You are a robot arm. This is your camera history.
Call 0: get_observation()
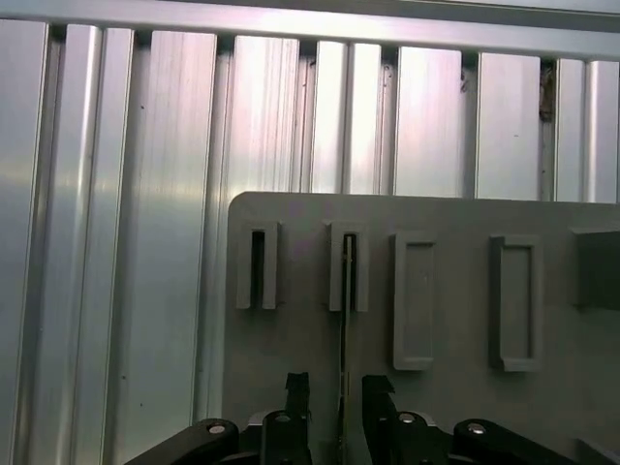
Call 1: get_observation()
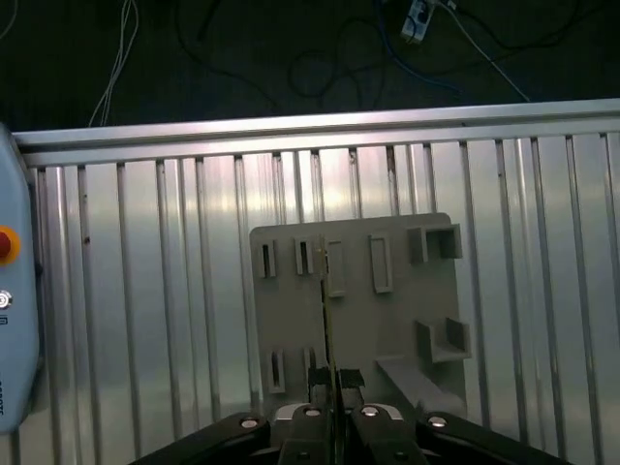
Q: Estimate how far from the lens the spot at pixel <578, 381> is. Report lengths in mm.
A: 401
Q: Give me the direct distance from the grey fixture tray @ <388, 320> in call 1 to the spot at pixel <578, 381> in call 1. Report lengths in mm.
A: 217
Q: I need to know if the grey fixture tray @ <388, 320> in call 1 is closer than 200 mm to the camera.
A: no
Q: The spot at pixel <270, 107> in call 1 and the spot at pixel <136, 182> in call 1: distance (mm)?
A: 886
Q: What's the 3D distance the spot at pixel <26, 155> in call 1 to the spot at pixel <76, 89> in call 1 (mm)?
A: 987
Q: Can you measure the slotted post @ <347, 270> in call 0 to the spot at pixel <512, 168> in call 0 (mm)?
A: 100
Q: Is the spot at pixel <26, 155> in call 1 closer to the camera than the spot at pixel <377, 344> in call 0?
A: no
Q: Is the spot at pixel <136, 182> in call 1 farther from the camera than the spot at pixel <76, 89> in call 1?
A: no
